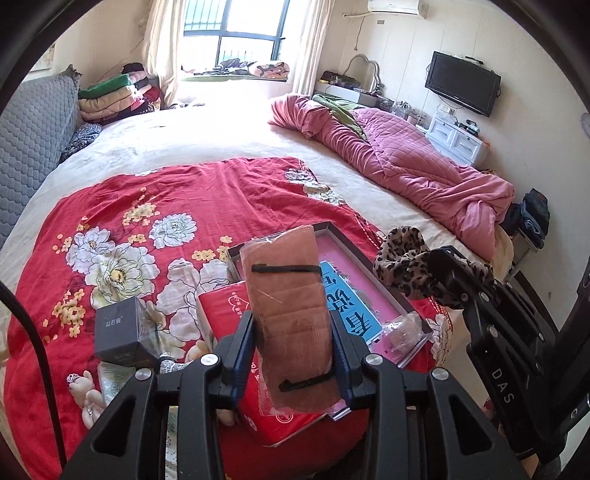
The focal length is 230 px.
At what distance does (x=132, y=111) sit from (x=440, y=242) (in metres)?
2.053

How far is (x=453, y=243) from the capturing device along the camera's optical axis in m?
0.560

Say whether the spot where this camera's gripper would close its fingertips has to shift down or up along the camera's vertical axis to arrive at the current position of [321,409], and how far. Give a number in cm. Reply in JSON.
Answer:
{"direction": "down", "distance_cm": 3.9}

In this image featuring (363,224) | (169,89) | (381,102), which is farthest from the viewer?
(381,102)

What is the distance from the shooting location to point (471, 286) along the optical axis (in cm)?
10.2

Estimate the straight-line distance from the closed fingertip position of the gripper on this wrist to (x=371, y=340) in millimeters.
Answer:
241

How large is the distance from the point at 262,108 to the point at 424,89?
1837 mm

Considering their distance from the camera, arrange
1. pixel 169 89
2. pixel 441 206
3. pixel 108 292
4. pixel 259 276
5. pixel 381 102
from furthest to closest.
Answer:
pixel 381 102, pixel 169 89, pixel 441 206, pixel 108 292, pixel 259 276

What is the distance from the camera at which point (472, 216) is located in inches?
22.00

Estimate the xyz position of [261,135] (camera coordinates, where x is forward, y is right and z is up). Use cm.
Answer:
(89.6, -14.1, 54.6)

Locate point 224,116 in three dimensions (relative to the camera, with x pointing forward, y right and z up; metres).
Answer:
(1.087, -0.398, 0.820)

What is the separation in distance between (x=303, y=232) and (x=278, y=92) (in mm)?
3181

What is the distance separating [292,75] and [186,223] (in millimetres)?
2979

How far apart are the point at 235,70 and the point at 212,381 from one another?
331.0 centimetres

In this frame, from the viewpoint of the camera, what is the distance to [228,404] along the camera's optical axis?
64 mm

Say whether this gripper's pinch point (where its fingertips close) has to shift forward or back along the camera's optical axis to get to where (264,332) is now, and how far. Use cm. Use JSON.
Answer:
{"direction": "back", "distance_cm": 2.9}

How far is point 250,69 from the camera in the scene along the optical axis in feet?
6.922

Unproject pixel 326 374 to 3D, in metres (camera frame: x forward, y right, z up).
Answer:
(0.095, 0.016, -0.054)

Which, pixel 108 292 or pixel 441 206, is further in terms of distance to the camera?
pixel 441 206

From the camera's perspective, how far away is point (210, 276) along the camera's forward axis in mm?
351

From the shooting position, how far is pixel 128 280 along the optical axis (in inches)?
12.41

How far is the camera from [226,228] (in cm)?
44.4

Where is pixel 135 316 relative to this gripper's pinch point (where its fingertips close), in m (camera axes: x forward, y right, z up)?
(0.090, -0.191, -0.036)

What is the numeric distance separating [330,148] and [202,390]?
98.2 cm

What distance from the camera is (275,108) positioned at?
3.175ft

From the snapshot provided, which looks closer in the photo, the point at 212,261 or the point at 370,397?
the point at 370,397
